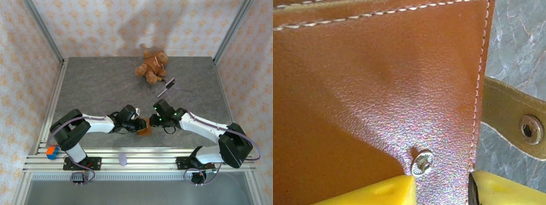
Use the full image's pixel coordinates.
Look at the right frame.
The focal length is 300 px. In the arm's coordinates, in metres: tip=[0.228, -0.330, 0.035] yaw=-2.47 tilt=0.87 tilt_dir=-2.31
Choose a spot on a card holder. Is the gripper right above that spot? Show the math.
Card holder: at (331, 99)
Where the gripper would land: (429, 183)
Gap right in the image: about -0.027 m
Gap up in the image: about 0.037 m
Image right, in the arm's axes = (cos(yaw), sin(yaw)) = (cos(-2.47), sin(-2.47)) = (-0.783, -0.622)
Image up, in the arm's axes = (-sin(yaw), cos(yaw)) = (0.622, -0.783)
Move = gap right * image right + gap up * image up = -0.027 * (-0.783, -0.622) + 0.037 * (0.622, -0.783) = (0.044, -0.012) m
New position = tip + move = (0.228, -0.330) + (0.044, -0.012) = (0.272, -0.342) m
Length of the move = sqrt(0.044^2 + (-0.012)^2) = 0.046 m
Lined up (within 0.02 m)? 0.046 >= 0.02, so no
